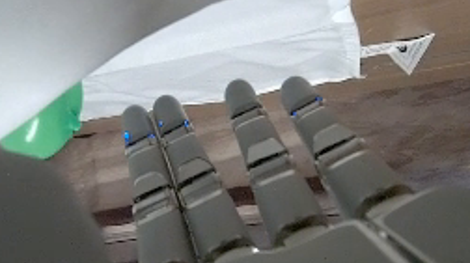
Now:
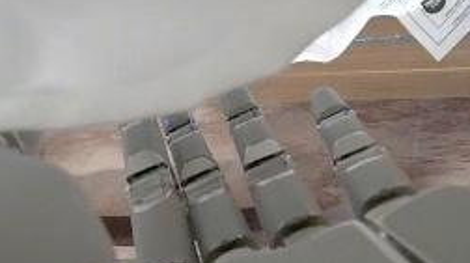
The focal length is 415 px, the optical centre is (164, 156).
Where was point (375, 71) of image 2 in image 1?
[416, 71]
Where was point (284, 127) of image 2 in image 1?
[367, 110]
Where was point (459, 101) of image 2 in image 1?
out of view
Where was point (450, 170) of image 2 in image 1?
out of view
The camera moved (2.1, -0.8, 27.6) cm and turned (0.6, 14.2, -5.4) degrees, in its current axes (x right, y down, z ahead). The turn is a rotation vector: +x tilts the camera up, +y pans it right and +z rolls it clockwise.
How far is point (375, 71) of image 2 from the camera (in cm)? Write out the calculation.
Same point in image 1: (416, 71)
Lens distortion: small, but non-square pixels can throw off triangulation
Estimated depth ≈ 35.2 cm
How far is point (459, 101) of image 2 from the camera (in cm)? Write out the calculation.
Same point in image 1: out of view, so can't triangulate
Estimated depth ≈ 50.2 cm
